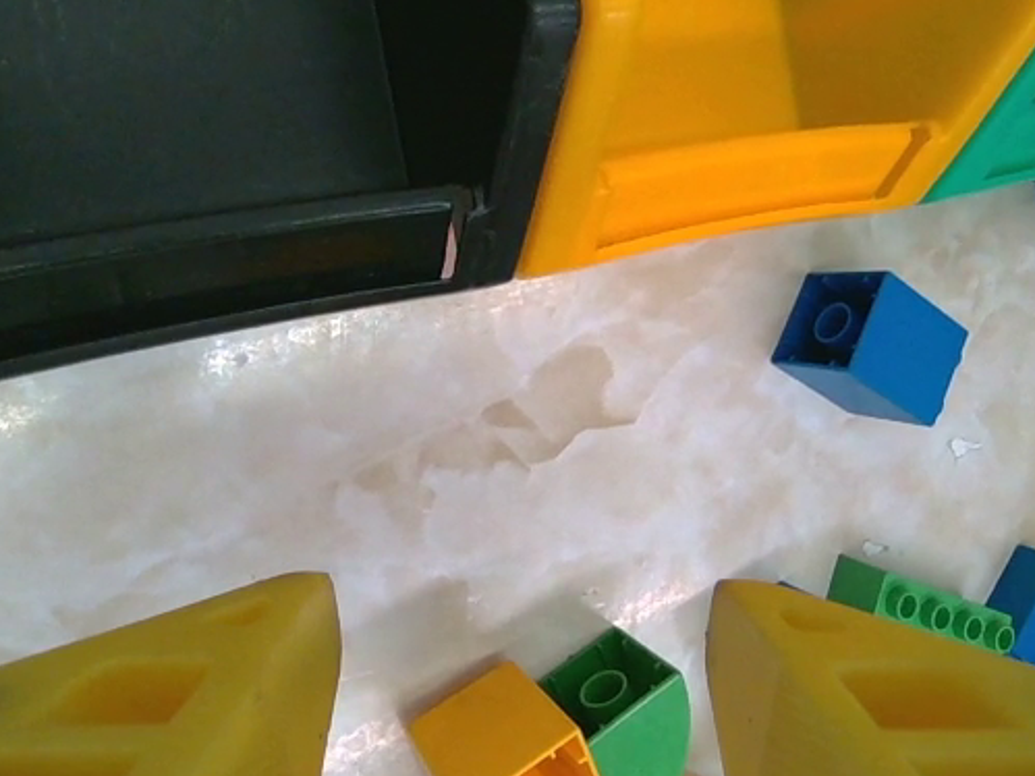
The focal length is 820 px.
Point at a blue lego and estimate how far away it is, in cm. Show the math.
Pixel: (865, 339)
Opposite edges: (792, 309), (950, 376)
Size in pixels = √((950 - 792)² + (376 - 309)²) = 172 px
Actual size ≈ 4.9 cm
Distance from the camera = focal length · actual size / size in pixels = 820 · 4.9 / 172 = 23.4 cm
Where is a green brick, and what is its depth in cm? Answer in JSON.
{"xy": [859, 584], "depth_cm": 25.5}
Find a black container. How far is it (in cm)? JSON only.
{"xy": [225, 73], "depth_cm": 18.0}
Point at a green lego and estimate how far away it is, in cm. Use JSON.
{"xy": [617, 687], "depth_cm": 21.2}
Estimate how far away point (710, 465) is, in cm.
24.3
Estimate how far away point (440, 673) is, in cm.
21.0
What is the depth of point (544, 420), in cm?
22.1
